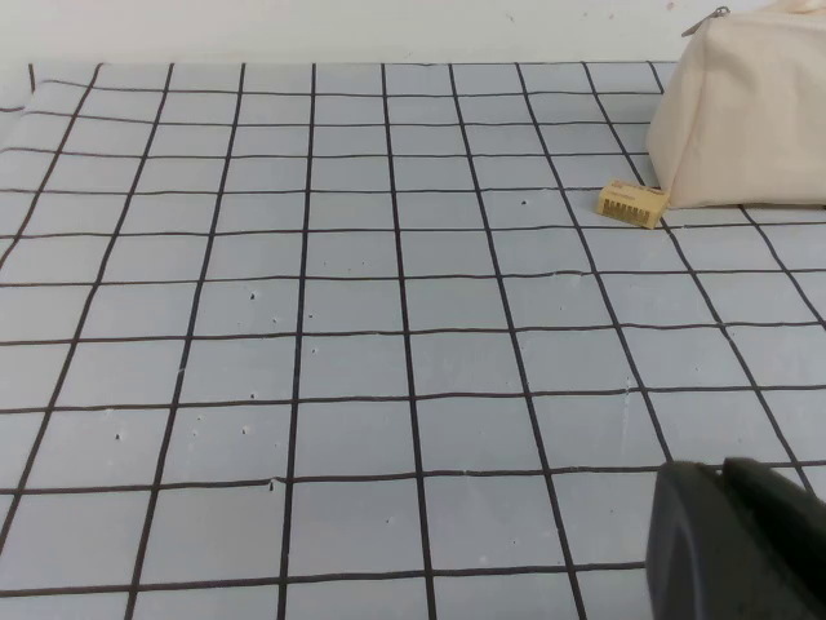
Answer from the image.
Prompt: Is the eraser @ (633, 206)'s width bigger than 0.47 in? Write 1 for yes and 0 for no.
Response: 1

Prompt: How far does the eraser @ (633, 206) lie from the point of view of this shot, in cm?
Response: Roughly 43.4 cm from the viewpoint.

